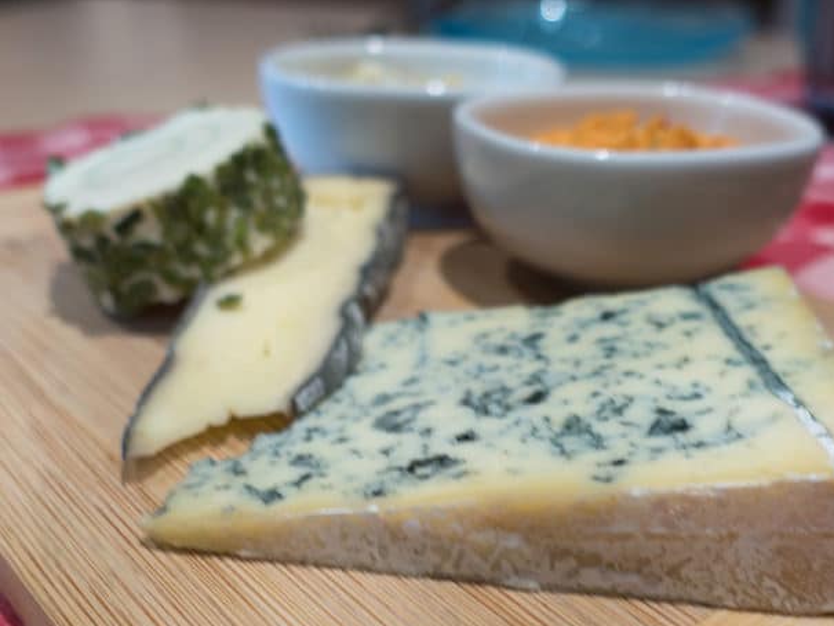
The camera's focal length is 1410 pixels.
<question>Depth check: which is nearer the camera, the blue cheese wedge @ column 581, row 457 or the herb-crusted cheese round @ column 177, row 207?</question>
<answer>the blue cheese wedge</answer>
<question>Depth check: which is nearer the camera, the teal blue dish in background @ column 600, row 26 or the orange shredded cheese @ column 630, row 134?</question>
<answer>the orange shredded cheese</answer>
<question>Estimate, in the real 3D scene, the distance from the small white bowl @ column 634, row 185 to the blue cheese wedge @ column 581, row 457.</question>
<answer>approx. 7.7 cm</answer>
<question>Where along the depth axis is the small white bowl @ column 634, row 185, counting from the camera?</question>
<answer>approx. 29.0 cm</answer>
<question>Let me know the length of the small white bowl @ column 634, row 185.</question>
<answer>approx. 7.3 cm</answer>
